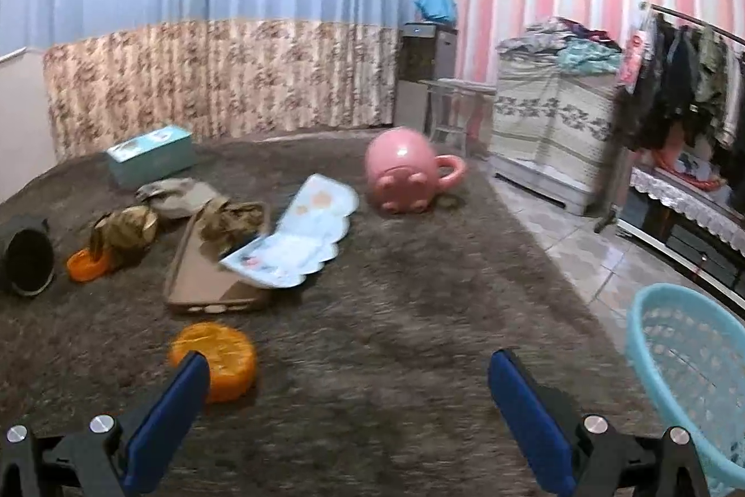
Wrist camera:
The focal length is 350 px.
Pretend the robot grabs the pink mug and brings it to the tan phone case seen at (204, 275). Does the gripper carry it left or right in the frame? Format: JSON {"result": "left"}
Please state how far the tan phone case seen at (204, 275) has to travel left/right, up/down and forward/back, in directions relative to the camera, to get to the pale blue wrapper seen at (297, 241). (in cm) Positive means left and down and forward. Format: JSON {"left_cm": -6.7, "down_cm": -2.6, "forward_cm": 3.5}
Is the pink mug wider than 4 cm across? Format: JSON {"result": true}
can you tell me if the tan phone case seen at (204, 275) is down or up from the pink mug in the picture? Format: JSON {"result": "down"}
